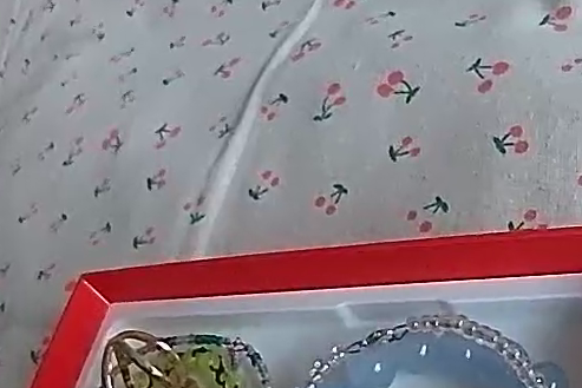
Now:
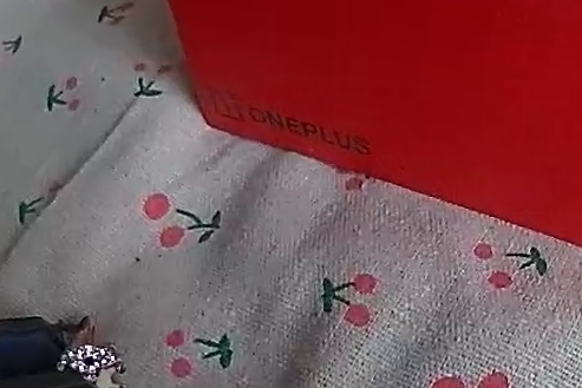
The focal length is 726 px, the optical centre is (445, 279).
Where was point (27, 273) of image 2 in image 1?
out of view
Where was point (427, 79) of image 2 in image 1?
out of view
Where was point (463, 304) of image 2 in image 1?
out of view
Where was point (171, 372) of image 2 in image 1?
out of view
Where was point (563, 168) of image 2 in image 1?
out of view
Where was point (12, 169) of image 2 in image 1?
out of view
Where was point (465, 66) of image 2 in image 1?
out of view
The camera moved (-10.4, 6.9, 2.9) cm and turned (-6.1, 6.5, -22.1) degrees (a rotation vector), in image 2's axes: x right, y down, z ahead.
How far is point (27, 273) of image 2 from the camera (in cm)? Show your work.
Match in image 1: out of view, so can't triangulate
Estimated depth ≈ 14.0 cm
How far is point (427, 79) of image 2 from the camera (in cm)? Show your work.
Match in image 1: out of view, so can't triangulate
Estimated depth ≈ 12.4 cm
